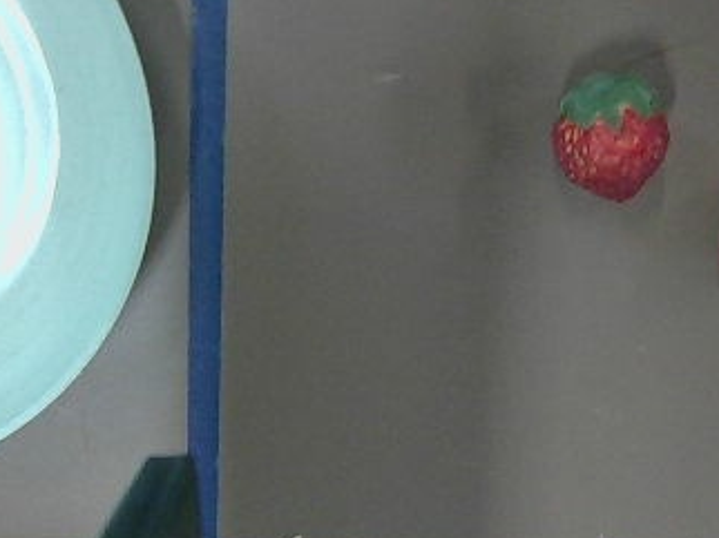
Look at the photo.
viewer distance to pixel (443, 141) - 303 millimeters
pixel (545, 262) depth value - 318 millimeters
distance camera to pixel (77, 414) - 334 millimeters
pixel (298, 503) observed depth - 348 millimeters
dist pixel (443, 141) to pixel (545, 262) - 50 millimeters
